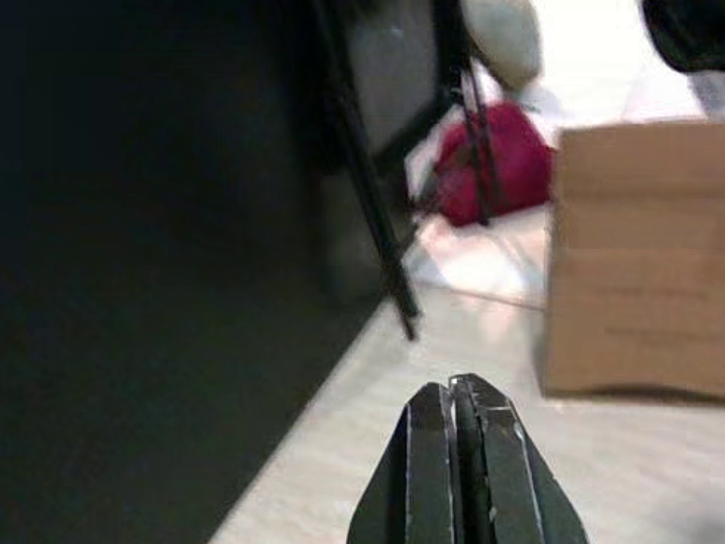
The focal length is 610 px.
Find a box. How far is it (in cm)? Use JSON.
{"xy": [697, 263], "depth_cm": 77.5}
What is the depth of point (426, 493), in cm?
7.6
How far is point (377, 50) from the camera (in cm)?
92.0
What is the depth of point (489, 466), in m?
0.08
